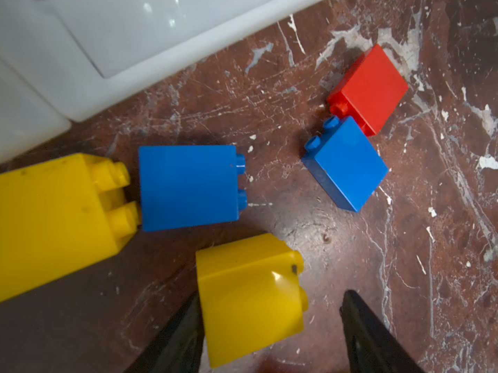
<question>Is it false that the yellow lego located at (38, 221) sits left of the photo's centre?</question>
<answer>no</answer>
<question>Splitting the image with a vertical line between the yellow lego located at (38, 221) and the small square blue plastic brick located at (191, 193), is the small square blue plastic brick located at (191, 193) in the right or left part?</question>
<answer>right</answer>
